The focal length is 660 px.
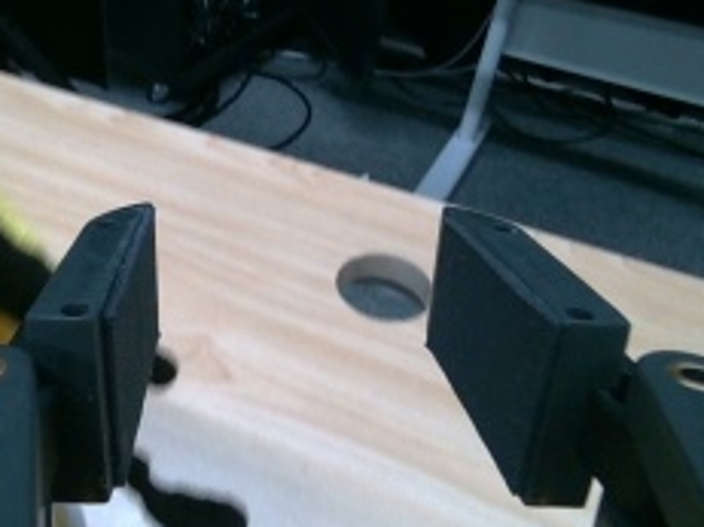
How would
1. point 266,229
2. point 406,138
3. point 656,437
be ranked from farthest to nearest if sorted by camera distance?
point 406,138 > point 266,229 > point 656,437

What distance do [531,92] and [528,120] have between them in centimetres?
15.5

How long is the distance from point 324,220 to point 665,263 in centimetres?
121.1

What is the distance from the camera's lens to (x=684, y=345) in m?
0.347

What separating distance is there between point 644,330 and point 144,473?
0.248m

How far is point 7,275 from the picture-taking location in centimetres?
10.1

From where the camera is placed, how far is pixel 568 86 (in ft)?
6.207

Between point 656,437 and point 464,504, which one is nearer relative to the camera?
point 656,437

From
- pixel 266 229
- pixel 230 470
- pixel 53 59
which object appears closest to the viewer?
pixel 230 470

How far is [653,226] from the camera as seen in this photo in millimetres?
1513

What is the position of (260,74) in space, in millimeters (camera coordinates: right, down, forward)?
(-261, -538, 1848)

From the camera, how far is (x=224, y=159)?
1.368ft

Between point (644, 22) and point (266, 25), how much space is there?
90.3cm

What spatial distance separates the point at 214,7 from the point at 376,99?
1.623 feet

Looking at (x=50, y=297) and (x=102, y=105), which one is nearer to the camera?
(x=50, y=297)

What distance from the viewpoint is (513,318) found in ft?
0.285

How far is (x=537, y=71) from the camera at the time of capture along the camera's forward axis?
1885 millimetres

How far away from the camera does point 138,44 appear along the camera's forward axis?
147.9 cm

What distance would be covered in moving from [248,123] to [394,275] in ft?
4.507

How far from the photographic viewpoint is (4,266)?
0.328ft

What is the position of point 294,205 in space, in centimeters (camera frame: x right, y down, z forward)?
(-3.5, -3.4, 39.0)

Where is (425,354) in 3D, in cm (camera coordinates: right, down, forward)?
(3.2, 4.2, 31.9)

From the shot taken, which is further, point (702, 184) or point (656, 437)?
point (702, 184)
